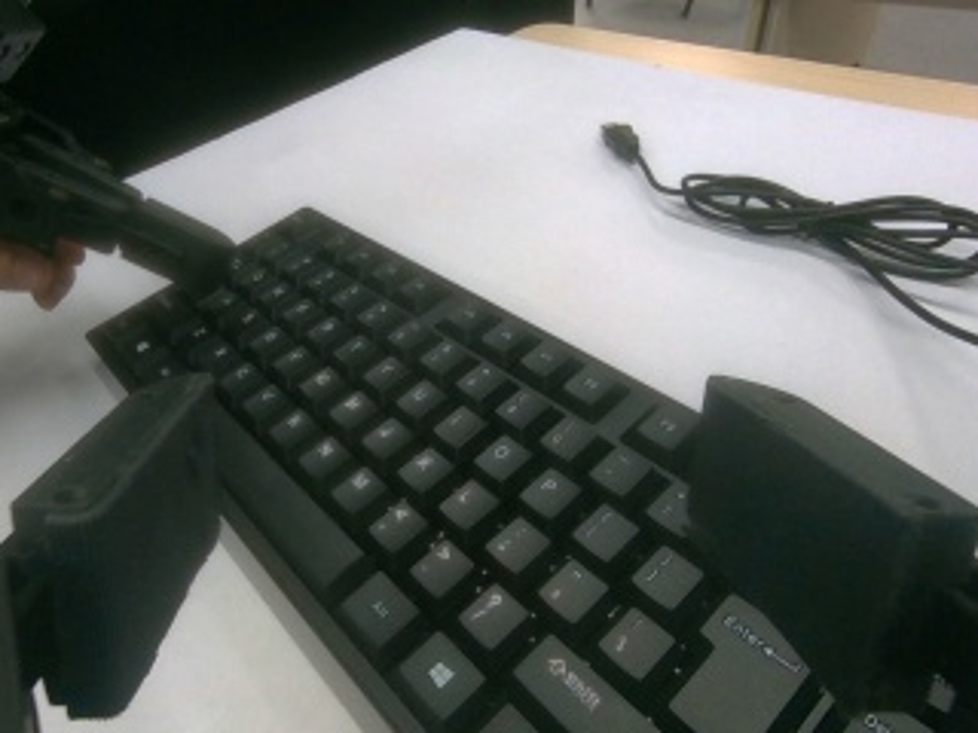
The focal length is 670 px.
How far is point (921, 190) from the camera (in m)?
0.30
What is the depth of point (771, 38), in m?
1.55
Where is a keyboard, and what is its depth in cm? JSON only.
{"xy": [453, 462], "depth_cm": 20.8}
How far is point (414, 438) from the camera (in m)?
0.21
